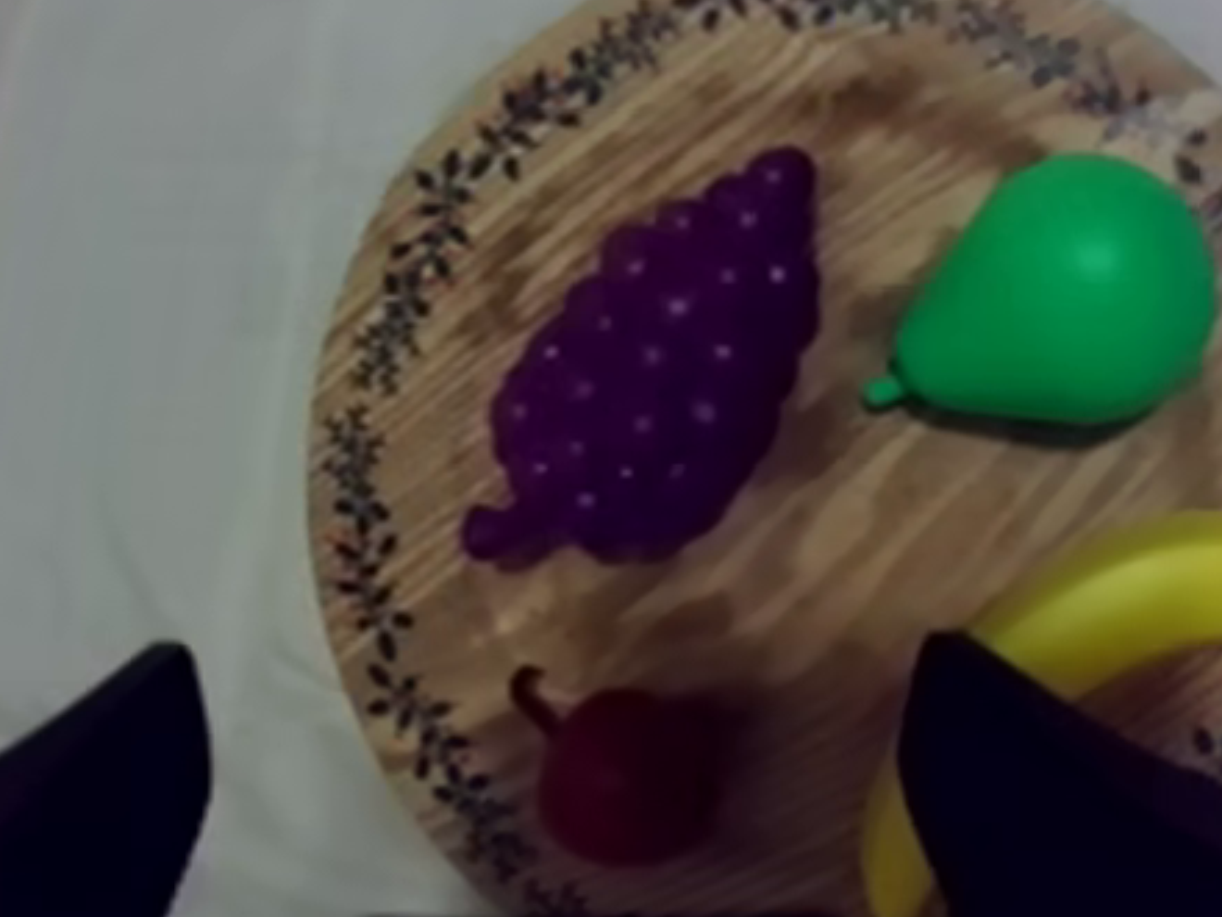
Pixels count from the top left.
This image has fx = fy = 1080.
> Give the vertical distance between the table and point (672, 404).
2 inches.
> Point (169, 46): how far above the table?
0 inches.
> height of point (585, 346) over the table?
2 inches.
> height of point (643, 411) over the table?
2 inches.
